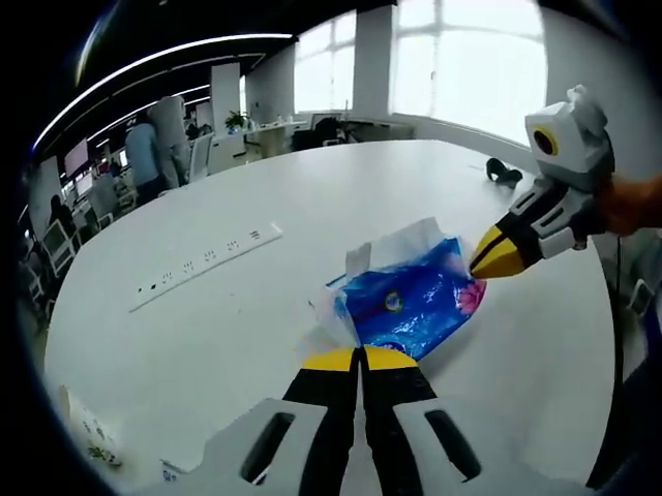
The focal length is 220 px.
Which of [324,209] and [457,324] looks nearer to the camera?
[457,324]

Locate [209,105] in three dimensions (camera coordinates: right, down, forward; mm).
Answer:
(-3509, -3649, 3564)

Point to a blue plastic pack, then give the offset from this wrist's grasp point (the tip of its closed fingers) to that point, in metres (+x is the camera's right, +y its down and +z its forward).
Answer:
[405, 302], offset (0.044, -0.014, 0.038)

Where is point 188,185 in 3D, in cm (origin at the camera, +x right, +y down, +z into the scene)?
(-59.0, -24.9, 59.8)

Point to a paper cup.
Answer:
(88, 436)

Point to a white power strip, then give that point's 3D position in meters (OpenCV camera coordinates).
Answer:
(207,267), at (-0.214, 0.019, 0.272)

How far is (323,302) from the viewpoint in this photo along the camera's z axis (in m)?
0.15

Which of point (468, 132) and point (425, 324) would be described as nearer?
point (425, 324)

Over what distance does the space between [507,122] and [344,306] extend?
2.17 m

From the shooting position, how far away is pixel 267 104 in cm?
406.9

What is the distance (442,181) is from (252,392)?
25.65 inches

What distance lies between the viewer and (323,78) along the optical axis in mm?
2649

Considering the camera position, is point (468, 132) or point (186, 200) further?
point (468, 132)

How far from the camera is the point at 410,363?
3.42 inches

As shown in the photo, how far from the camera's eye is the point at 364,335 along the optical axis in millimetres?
139

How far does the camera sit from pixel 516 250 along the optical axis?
0.13 metres

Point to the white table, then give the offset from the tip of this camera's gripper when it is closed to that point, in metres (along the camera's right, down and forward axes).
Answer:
(309,207), offset (-0.081, -0.143, 0.292)

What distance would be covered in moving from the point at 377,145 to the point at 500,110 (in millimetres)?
1440

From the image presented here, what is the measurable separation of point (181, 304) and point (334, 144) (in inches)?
94.37

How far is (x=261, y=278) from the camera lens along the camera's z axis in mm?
259

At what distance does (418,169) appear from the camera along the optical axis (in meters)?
0.65
